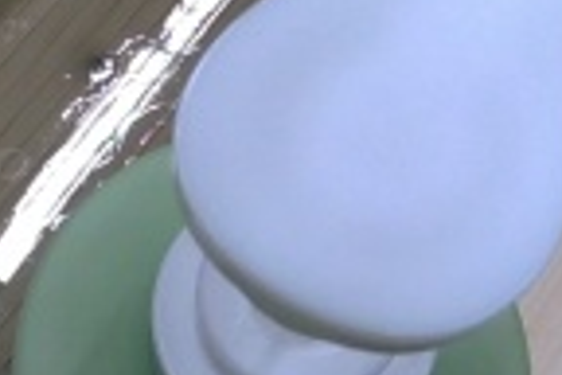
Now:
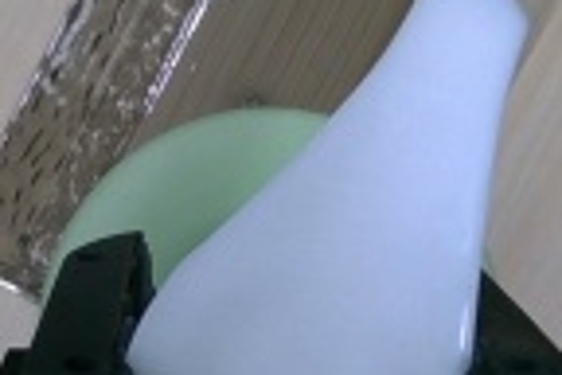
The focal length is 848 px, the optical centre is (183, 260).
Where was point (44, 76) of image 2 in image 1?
out of view
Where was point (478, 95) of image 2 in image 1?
moved
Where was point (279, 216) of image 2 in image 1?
moved
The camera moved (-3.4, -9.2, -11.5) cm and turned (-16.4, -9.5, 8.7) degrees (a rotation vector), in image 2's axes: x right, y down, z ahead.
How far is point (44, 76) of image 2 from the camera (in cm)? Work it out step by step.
In image 1: out of view, so can't triangulate
Depth by eye ≈ 37.6 cm
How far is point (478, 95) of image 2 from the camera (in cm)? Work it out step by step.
In image 1: it moved, so can't triangulate
Depth by eye ≈ 9.4 cm
